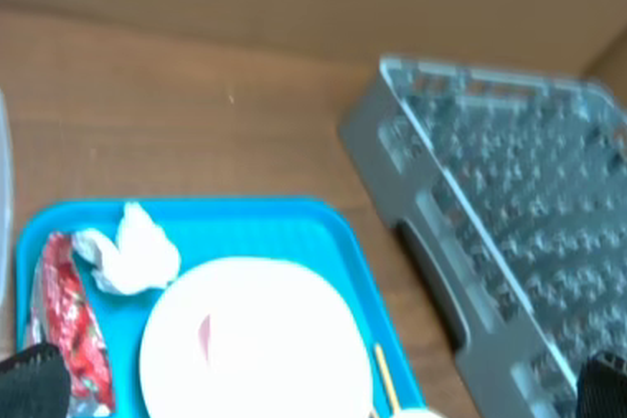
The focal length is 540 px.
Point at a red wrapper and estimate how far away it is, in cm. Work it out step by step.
Location: (61, 323)
Opposite edges: (39, 262), (87, 417)
Size in the image = √((87 - 39)² + (417 - 262)²) = 162 px
True size ≈ 11.0 cm
Depth = focal length × true size / size in the image = 540 × 11.0 / 162 = 36.7 cm
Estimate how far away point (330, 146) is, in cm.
64.8
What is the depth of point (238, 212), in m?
0.511
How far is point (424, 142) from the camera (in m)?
0.557
